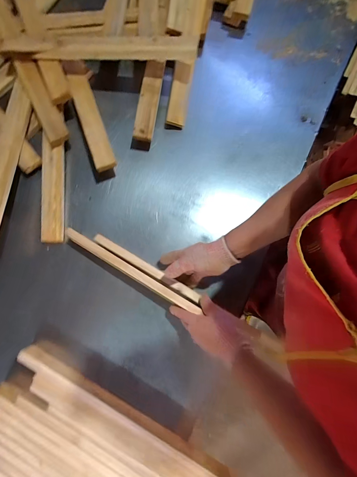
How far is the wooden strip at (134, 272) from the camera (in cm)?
55.4
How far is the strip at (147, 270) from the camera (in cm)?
55.8
